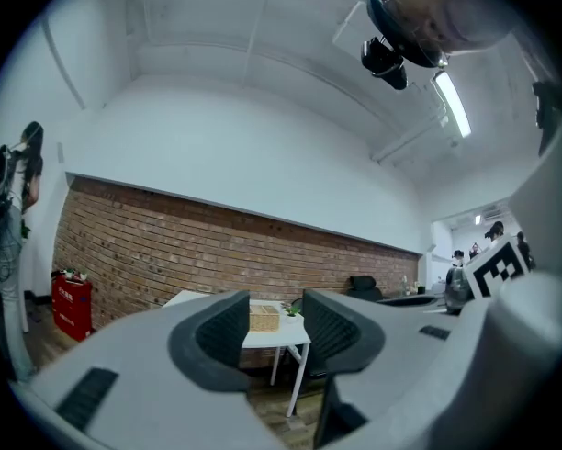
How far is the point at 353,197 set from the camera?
4.778ft

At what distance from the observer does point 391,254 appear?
5.822 feet

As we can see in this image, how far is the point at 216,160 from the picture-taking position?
3.180ft

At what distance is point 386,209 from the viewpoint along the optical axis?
170.7 centimetres

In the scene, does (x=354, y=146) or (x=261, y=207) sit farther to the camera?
(x=354, y=146)

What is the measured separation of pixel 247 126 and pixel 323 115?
4.029ft

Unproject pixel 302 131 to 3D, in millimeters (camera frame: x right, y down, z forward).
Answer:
(252, -1067, 1397)

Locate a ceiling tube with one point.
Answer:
(452, 101)

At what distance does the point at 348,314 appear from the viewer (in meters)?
0.06

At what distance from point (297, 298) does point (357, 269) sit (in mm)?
809

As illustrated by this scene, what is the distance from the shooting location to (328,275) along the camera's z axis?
1282mm

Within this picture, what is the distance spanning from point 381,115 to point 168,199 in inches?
111.65

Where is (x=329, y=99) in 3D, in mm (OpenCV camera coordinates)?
(654, -1670, 1414)

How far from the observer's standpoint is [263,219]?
1.16 meters

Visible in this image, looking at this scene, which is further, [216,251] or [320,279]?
[320,279]

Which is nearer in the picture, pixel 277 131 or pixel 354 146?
pixel 277 131

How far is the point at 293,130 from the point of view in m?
1.35

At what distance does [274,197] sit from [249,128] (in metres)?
0.76
